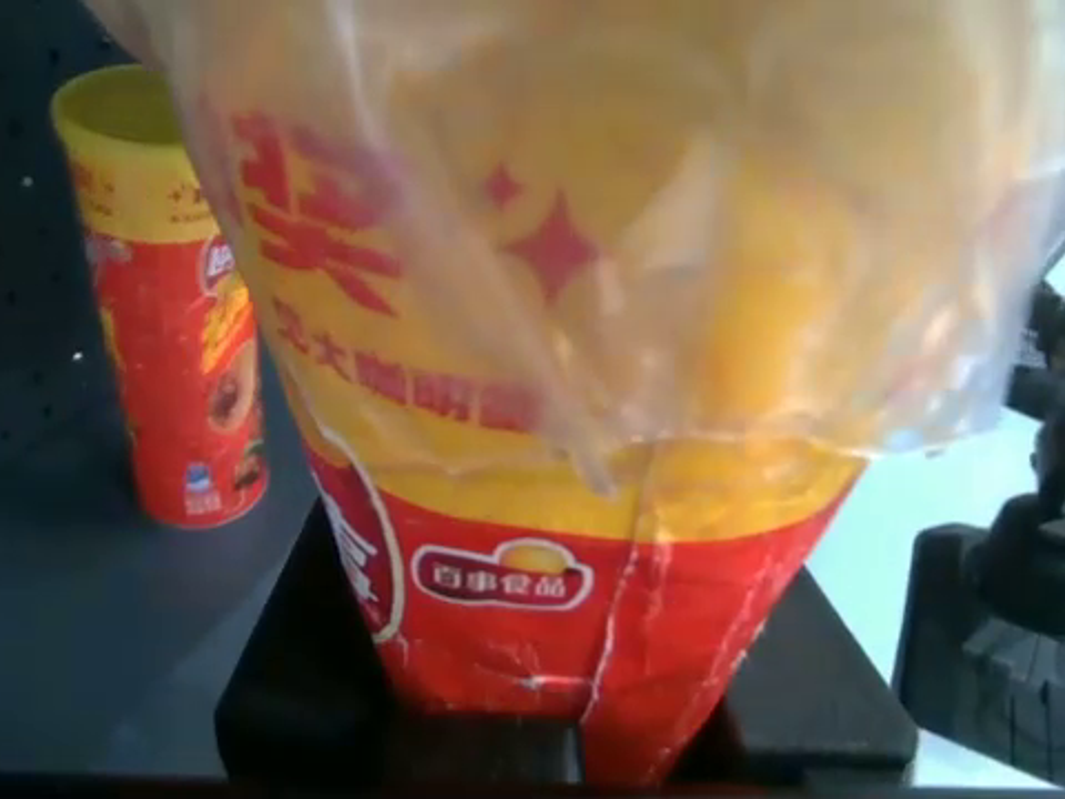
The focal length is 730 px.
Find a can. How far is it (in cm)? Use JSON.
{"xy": [174, 298], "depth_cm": 28.2}
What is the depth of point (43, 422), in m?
0.385
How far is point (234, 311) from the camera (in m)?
0.303
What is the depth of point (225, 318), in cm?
30.0
